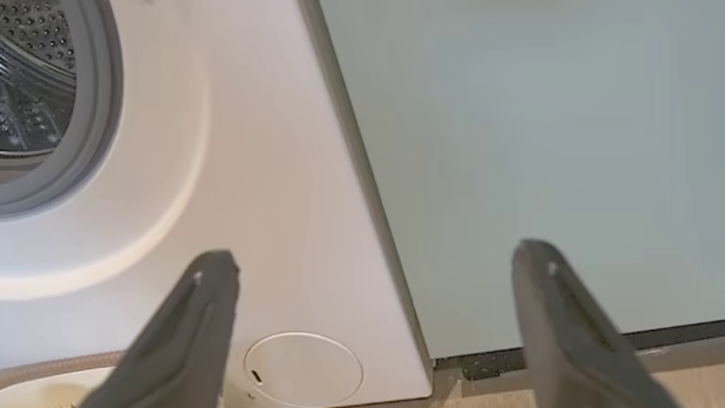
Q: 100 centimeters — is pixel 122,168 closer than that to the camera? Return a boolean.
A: True
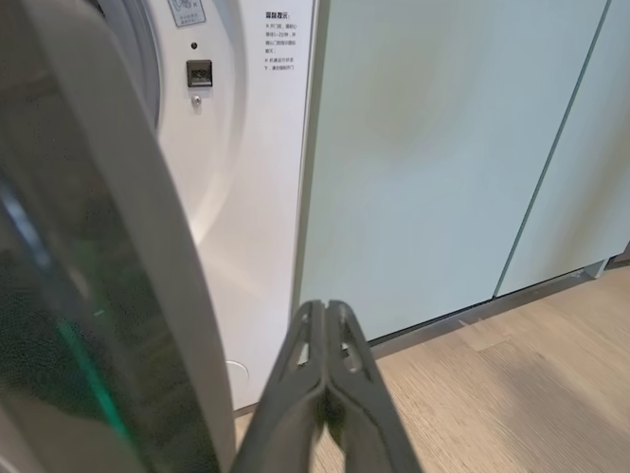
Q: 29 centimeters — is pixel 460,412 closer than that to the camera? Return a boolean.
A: False
